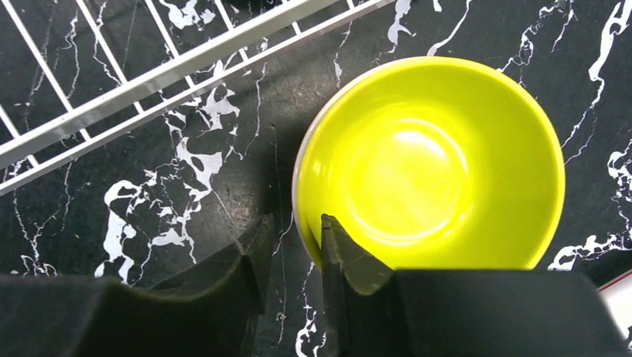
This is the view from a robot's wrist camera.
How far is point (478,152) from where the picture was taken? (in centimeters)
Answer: 17.7 centimeters
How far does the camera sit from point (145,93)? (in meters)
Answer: 0.090 meters
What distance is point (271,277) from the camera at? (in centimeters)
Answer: 21.2 centimeters
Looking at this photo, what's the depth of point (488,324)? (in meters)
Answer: 0.031 meters
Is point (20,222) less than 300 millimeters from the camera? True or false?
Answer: True
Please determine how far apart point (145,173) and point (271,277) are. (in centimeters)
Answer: 9.9 centimeters
